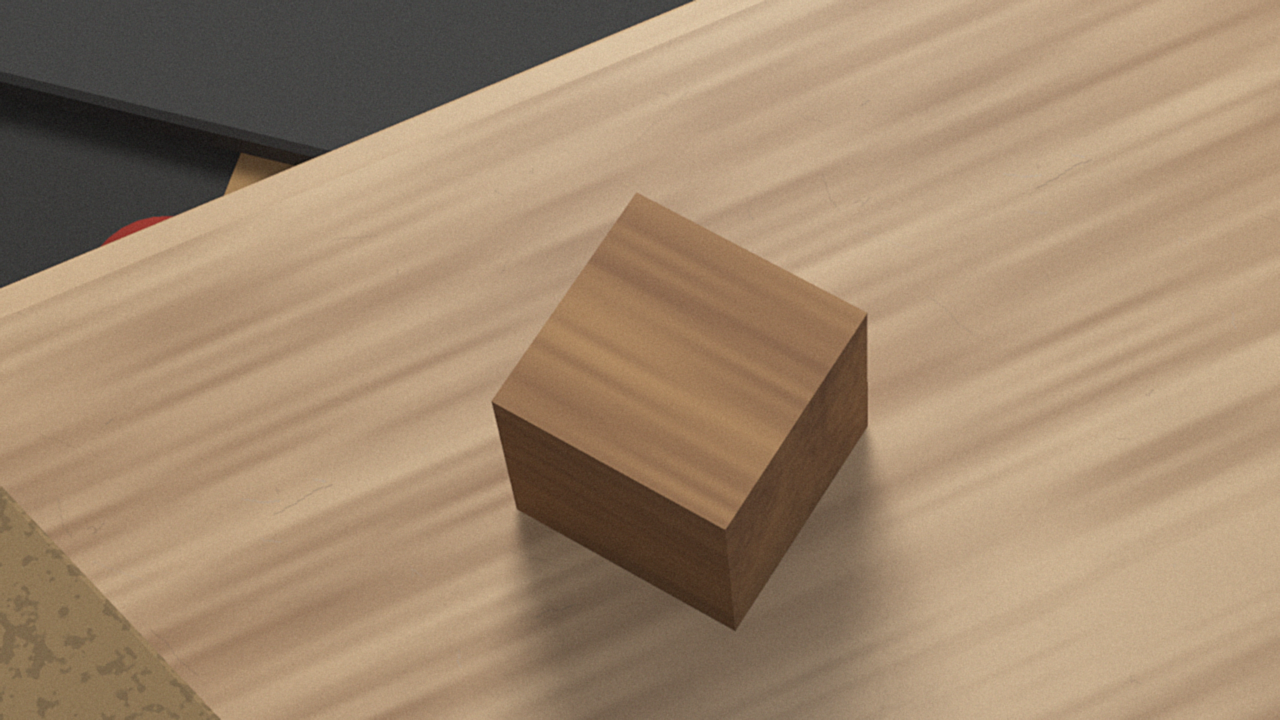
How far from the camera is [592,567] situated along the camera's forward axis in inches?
21.30

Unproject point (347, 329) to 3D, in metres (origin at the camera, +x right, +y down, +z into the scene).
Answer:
(-0.047, -0.005, 0.562)

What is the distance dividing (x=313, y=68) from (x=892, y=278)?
0.40 metres

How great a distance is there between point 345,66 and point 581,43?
0.06 m

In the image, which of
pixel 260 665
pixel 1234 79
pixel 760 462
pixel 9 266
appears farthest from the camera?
pixel 9 266

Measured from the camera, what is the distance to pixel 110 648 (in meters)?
0.48

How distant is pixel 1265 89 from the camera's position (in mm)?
571

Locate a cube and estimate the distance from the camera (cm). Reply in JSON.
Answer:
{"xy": [685, 409], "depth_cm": 50.7}

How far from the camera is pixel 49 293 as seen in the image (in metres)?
0.58

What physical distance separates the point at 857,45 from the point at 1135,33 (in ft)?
0.15

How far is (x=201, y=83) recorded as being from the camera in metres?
0.93

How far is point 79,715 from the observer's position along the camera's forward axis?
1.567ft

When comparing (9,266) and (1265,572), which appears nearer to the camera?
(1265,572)

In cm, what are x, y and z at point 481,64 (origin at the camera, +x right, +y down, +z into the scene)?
(-4.2, -7.9, 92.8)

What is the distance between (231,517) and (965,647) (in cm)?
11.7

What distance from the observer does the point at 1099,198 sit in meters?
0.56

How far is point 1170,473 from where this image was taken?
0.54 m

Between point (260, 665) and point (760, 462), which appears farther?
point (260, 665)
